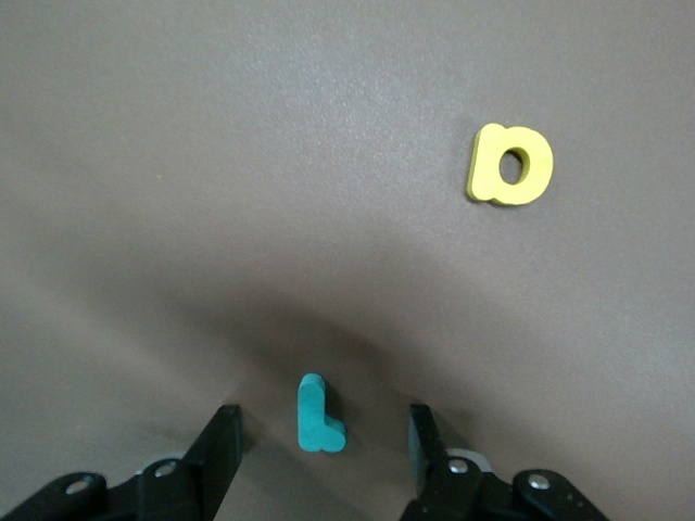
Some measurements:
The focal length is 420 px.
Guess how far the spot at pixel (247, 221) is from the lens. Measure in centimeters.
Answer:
14 centimeters
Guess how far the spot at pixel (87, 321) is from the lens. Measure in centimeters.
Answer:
15 centimeters
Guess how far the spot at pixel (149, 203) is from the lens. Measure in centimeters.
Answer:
14 centimeters
